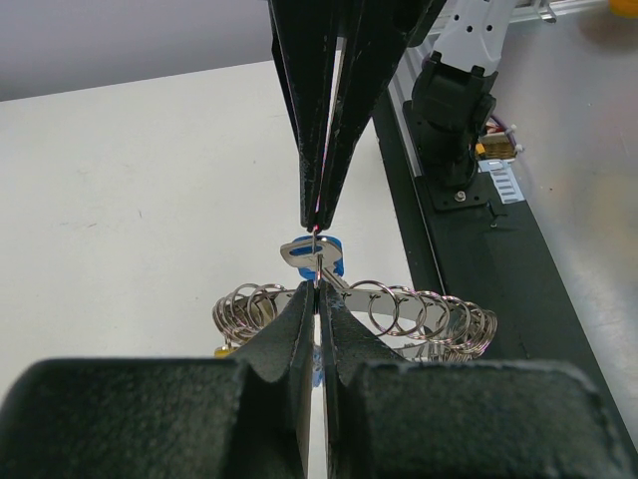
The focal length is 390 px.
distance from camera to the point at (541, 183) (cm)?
50.5 cm
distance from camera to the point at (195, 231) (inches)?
20.3 in
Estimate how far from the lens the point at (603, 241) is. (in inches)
18.1 in
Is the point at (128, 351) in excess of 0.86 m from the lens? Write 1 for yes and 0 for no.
0
